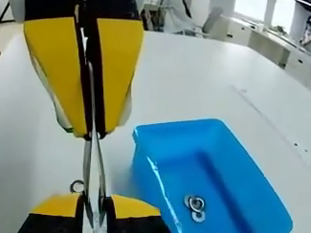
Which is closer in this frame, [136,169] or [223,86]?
[136,169]

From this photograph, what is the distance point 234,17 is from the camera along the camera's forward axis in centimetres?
421.4

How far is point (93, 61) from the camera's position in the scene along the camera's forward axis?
0.254 ft

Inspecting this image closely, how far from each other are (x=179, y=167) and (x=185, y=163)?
0.46 inches

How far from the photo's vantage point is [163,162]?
24.3 centimetres

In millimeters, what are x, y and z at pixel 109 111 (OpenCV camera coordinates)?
(-17, -2, 74)

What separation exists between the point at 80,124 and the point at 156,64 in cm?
45.8

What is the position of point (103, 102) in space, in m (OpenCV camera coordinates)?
(-0.020, -0.005, 0.074)

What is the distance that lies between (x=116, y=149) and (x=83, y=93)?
0.185 meters

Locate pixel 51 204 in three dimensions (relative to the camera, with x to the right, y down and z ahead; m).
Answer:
(-0.046, 0.043, 0.079)

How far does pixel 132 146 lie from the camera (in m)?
0.258

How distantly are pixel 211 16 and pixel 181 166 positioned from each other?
85.53 inches

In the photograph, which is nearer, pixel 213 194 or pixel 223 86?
pixel 213 194

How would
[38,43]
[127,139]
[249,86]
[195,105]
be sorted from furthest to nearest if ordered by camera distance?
[249,86] > [195,105] > [127,139] > [38,43]

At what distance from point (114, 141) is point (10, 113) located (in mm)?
162

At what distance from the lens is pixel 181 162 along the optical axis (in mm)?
252

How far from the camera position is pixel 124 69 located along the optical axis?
0.252ft

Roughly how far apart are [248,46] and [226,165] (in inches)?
125.16

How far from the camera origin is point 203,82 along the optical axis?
0.475 metres

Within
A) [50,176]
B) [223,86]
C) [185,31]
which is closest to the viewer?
[50,176]

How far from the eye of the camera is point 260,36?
8.788 ft

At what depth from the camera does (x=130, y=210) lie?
0.289 ft

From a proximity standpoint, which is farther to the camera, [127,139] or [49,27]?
[127,139]
